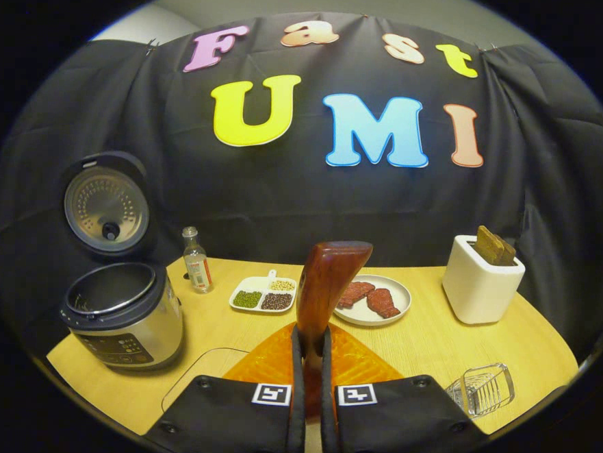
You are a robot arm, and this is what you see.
Q1. What's the z-distance of the wooden spoon @ (324, 282) from the camera (cm)?
A1. 9.9 cm

Q2. What's the z-distance of the white toaster @ (480, 289) from the camera (cm)?
A2. 31.5 cm

Q3. What's the z-distance of point (191, 86) from the camera (cm)?
A3. 66.8 cm

Q4. What's the z-distance of point (247, 169) from the camera (cm)?
A4. 75.1 cm

